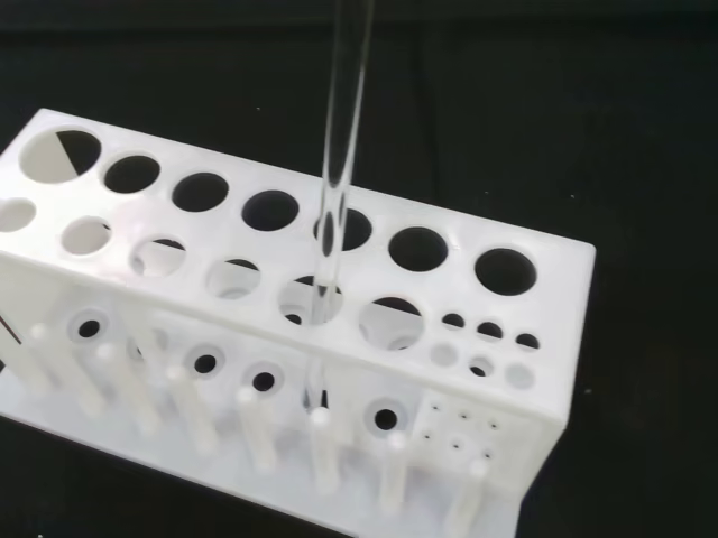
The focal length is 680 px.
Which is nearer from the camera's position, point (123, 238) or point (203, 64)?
point (123, 238)

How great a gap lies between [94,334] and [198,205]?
82mm

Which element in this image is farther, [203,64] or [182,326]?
[203,64]

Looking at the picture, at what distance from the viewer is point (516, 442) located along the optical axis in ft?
0.819

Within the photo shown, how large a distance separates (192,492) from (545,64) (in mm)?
326

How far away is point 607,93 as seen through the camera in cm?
41.9

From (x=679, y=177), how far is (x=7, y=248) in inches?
13.06

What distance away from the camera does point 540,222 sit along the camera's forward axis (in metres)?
0.362

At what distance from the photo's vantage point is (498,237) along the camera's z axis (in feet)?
0.797

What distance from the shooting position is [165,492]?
0.921ft

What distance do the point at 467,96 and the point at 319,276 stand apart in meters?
0.228

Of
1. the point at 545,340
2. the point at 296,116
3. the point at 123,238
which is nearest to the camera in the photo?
the point at 545,340

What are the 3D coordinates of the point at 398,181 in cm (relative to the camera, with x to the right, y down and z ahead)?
(2.0, -4.9, 37.9)

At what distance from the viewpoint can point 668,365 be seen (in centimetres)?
31.5

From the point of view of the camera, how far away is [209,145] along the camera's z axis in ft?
1.290

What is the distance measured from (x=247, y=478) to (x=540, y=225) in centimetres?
19.5

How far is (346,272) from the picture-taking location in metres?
0.235

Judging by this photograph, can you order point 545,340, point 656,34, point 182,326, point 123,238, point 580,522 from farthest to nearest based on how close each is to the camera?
point 656,34 → point 182,326 → point 580,522 → point 123,238 → point 545,340

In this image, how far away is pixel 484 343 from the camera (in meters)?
0.220

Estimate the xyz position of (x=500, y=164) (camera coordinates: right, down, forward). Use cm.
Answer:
(7.8, -6.0, 38.5)

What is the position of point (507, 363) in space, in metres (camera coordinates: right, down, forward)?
(0.046, 0.029, 0.215)

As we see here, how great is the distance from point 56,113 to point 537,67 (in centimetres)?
28.6
